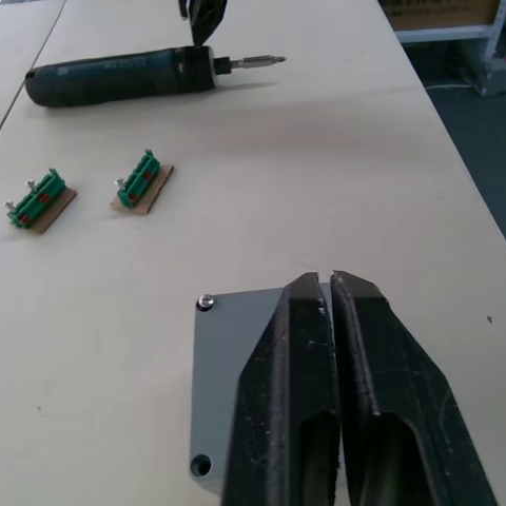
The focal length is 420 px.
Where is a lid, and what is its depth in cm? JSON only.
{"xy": [224, 349], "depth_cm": 16.6}
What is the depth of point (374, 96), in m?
0.364
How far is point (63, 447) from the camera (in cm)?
20.5
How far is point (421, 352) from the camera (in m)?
0.068
